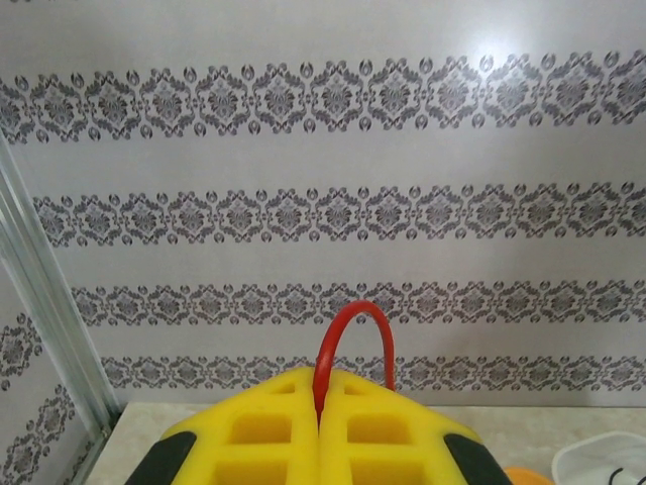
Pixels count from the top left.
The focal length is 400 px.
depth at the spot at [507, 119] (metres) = 0.416
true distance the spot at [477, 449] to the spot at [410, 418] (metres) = 0.012
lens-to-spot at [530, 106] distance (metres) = 0.408
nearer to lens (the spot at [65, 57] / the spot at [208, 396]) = spot at [65, 57]
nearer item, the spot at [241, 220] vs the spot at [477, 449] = spot at [477, 449]
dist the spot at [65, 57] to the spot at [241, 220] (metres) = 0.245
